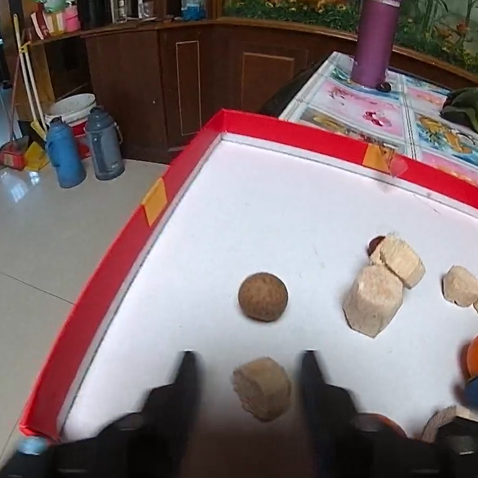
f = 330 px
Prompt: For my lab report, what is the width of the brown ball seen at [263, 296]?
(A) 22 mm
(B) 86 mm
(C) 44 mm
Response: A

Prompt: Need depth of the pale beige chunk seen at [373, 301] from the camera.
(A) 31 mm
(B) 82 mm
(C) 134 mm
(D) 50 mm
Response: C

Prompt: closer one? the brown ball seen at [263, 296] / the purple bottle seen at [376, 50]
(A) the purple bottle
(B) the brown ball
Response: B

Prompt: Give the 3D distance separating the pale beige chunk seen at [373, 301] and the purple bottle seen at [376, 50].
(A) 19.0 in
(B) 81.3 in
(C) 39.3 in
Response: A

